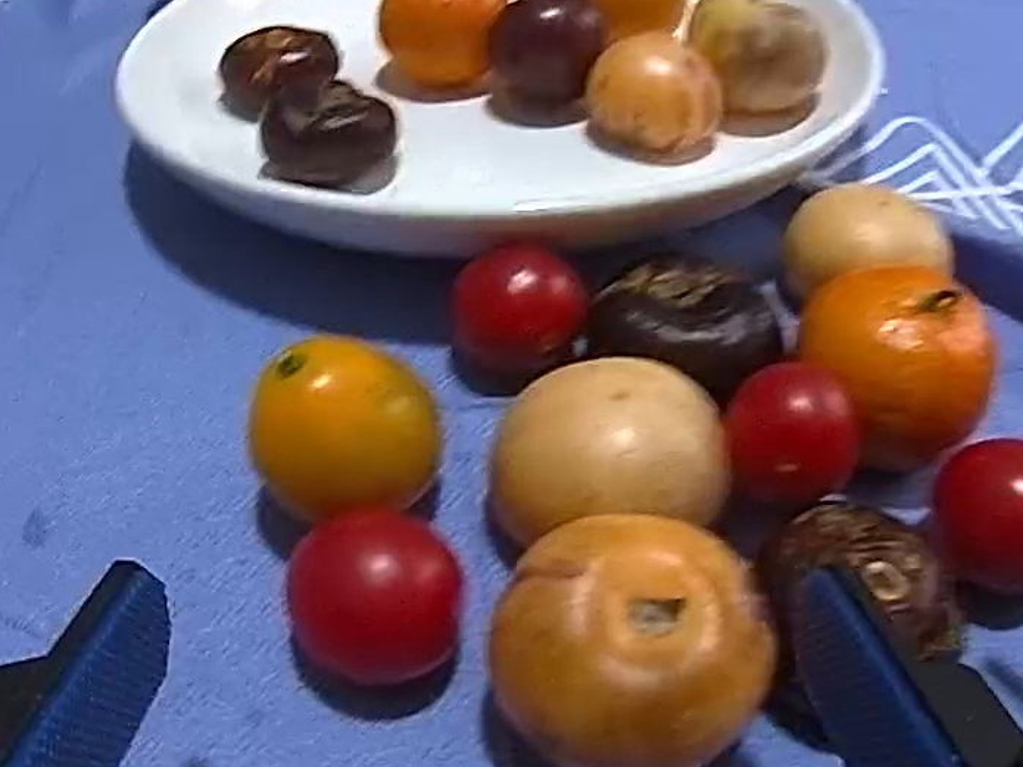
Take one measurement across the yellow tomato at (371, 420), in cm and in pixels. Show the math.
Actual size ≈ 3.6 cm
Endpoints: (248, 441), (440, 409)
Size in pixels = sqrt((440 - 248)^2 + (441 - 409)^2) = 195 px
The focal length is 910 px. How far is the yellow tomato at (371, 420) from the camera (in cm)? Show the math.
Depth = focal length * actual size / size in pixels = 910 * 3.6 / 195 = 16.8 cm
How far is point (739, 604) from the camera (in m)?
0.128
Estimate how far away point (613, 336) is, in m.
0.193
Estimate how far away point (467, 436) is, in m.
0.196
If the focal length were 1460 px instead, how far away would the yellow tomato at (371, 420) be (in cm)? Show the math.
Depth = focal length * actual size / size in pixels = 1460 * 3.6 / 195 = 27.0 cm
